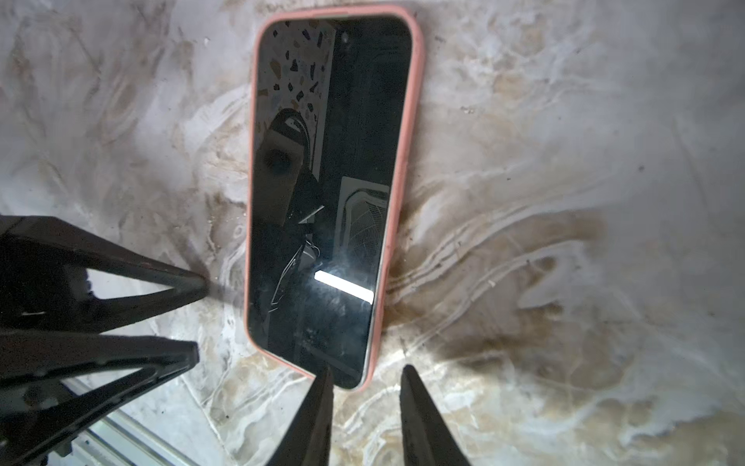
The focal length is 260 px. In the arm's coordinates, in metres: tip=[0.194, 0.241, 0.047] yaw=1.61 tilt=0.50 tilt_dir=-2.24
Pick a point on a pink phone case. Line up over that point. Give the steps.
Pink phone case: at (371, 358)
Going straight down, the gripper lands at: (390, 336)
Gap right in the image ≈ -0.007 m
Gap up in the image ≈ -0.008 m
Image right, in the arm's axes = (cos(yaw), sin(yaw)) = (cos(1.61), sin(1.61)) = (-0.039, 0.999)
Image up, in the arm's axes = (-sin(yaw), cos(yaw)) = (-0.999, -0.039)
Move = gap right * image right + gap up * image up = -0.007 * (-0.039, 0.999) + (-0.008) * (-0.999, -0.039) = (0.008, -0.007) m
New position = tip + move = (0.194, 0.241) + (0.008, -0.007) = (0.202, 0.234) m
Length of the move = sqrt(0.008^2 + (-0.007)^2) = 0.011 m
Lined up before the move (within 0.02 m)? 0.011 < 0.02, so yes
